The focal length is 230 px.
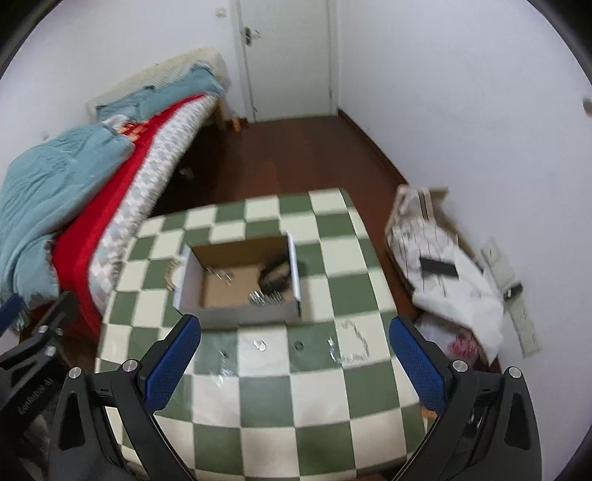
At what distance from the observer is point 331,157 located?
148.4cm

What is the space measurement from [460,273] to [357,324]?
56.1 centimetres

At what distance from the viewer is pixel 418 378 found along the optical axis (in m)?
0.073

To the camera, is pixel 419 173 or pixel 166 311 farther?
pixel 419 173

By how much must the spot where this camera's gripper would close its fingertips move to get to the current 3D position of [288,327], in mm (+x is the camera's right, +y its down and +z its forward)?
(-10, 80, 209)

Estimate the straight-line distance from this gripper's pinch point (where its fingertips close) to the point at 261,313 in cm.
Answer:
19.5

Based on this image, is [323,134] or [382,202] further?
[323,134]

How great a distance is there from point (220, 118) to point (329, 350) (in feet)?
7.472

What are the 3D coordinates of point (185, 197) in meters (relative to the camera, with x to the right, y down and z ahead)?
(-0.693, -0.341, 1.302)

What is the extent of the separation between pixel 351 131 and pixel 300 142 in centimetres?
51.7

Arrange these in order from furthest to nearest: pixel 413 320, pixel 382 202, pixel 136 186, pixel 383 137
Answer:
pixel 383 137, pixel 382 202, pixel 413 320, pixel 136 186

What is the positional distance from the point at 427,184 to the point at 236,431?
118.4cm

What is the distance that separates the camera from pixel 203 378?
28.7 cm

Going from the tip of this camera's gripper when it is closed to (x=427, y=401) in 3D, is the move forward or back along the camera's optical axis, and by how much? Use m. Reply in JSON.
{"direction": "back", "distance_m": 0.066}

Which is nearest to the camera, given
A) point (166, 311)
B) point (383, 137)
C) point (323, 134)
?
point (166, 311)

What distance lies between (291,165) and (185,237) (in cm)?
112.1

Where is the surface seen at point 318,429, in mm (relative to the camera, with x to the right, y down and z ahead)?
(33, 240, 238)

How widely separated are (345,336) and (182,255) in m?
0.355

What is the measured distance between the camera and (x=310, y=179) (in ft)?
4.351

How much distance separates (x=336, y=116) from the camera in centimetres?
204.8

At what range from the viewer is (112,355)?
298 millimetres

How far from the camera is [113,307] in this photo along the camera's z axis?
36.2 cm

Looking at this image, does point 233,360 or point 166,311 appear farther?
point 166,311

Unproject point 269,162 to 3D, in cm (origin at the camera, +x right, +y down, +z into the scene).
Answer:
(-17.4, -60.7, 147.7)

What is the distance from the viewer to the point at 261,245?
1.235 ft

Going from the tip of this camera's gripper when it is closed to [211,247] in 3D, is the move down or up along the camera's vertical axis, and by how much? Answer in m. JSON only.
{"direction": "up", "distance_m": 0.044}

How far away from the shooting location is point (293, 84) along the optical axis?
1.760 m
